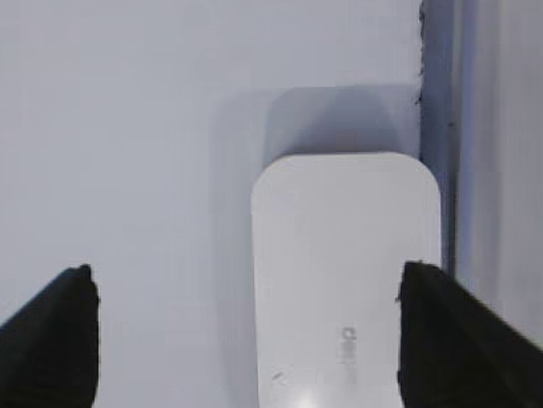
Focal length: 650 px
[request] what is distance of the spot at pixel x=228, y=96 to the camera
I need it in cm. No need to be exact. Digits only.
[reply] 24
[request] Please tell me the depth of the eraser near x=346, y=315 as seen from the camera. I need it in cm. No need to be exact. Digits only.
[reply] 23
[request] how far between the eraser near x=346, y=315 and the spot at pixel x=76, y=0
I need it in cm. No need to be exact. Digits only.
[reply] 15
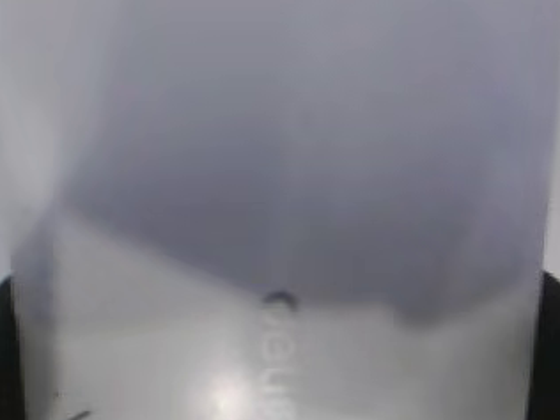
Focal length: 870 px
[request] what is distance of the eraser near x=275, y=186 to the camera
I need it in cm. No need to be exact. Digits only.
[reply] 9
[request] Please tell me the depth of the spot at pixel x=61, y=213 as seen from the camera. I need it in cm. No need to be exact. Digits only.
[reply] 9
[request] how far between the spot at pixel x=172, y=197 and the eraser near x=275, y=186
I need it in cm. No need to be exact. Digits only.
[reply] 1
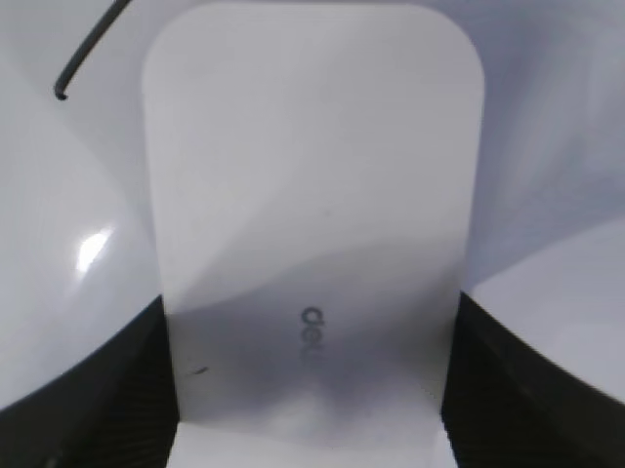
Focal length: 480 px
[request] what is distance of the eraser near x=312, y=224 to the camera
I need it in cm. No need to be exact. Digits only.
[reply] 9
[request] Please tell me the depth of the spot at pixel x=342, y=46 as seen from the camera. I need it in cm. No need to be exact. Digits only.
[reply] 8
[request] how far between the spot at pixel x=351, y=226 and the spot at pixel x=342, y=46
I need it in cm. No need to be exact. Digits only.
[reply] 3
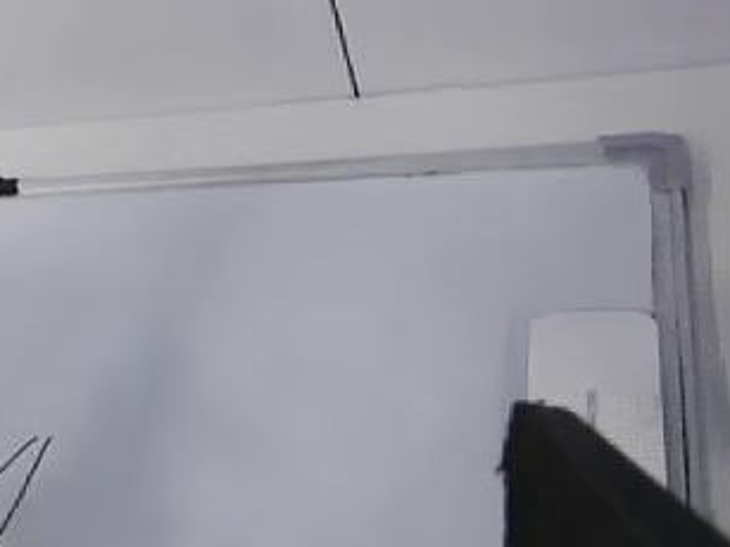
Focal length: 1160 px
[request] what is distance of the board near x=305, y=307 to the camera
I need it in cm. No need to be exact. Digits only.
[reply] 69
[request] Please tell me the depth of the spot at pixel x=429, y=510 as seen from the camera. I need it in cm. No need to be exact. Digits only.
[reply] 58
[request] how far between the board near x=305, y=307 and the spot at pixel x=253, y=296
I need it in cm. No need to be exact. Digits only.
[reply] 4
